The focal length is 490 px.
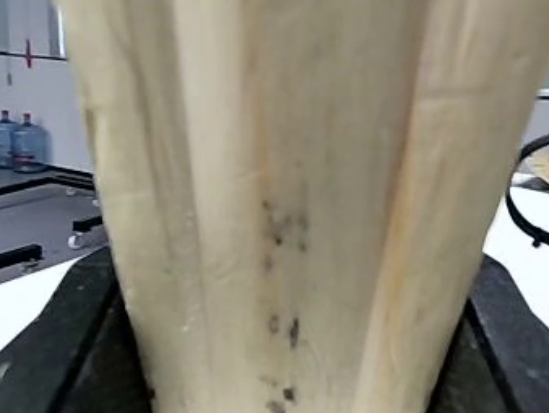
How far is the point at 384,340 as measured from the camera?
6.0 centimetres

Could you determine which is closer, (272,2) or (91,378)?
(272,2)

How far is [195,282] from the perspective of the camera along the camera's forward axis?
5.8 cm

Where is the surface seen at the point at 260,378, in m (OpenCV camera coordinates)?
(-0.002, 0.022, 0.064)

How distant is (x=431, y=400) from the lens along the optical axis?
0.243ft

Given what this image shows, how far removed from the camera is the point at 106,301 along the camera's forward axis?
68 mm

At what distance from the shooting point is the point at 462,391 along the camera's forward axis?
64 millimetres

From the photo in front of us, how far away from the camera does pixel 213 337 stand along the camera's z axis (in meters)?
0.062

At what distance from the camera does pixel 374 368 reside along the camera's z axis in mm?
63

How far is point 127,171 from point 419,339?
4.0cm

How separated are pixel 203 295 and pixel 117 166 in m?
0.018

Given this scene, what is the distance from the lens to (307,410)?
0.220 feet

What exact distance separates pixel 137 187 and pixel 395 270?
0.099 ft

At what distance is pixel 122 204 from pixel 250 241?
1.5 centimetres

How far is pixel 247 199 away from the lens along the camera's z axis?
52 millimetres

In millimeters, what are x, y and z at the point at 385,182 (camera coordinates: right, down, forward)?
(12, -2, 51)

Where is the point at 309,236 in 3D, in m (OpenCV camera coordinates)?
(0.004, 0.003, 0.053)
